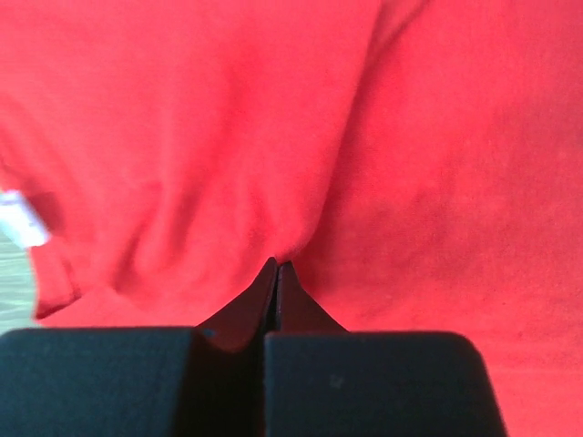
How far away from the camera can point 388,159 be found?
129mm

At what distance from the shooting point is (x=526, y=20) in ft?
0.331

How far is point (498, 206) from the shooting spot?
12.7 centimetres

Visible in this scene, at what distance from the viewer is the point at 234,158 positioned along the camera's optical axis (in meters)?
0.144

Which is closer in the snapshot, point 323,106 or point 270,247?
point 323,106

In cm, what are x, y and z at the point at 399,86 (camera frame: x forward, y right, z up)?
(11.7, 3.5, 4.5)

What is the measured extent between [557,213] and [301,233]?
0.303 feet

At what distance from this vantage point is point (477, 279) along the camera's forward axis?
0.469 feet

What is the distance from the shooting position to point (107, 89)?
147mm

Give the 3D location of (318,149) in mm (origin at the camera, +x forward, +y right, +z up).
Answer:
(131, 9, 27)

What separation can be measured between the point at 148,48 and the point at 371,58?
0.274 feet

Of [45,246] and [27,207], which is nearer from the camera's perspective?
[27,207]

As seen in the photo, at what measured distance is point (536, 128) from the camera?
4.44 inches

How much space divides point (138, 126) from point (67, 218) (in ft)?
0.260

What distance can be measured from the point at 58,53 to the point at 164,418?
16.8 cm

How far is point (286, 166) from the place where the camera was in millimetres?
137

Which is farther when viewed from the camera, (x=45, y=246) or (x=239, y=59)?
(x=45, y=246)

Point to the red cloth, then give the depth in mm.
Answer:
[409,137], 124 mm
